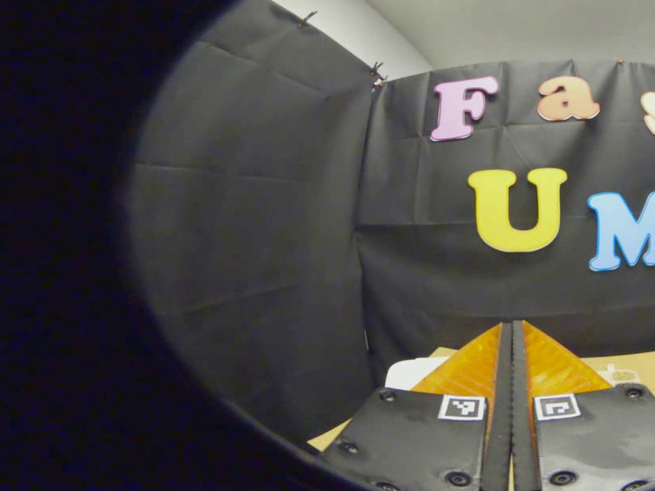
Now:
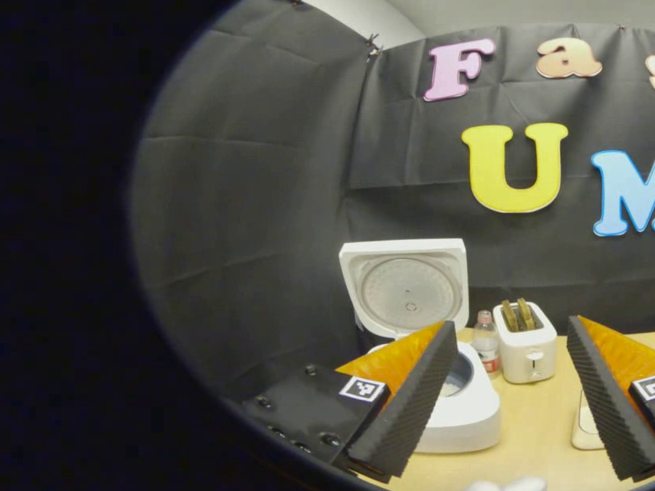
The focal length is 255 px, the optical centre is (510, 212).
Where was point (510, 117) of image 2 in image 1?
[513, 160]
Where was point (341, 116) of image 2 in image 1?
[349, 151]
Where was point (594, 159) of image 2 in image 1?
[591, 201]
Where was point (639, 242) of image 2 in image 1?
[631, 275]
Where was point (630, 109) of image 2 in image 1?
[625, 150]
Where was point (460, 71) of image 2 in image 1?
[465, 111]
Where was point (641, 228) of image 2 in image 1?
[632, 262]
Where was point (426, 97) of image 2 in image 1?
[433, 137]
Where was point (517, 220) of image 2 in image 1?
[519, 257]
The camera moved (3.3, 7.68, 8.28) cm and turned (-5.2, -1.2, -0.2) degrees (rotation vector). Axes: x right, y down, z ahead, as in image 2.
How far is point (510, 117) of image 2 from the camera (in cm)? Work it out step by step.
Match in image 1: (513, 160)
Lens distortion: too large to triangulate
Depth by eye ≈ 90.1 cm
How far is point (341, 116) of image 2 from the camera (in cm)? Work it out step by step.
Match in image 1: (349, 151)
Lens distortion: too large to triangulate
Depth by eye ≈ 88.1 cm
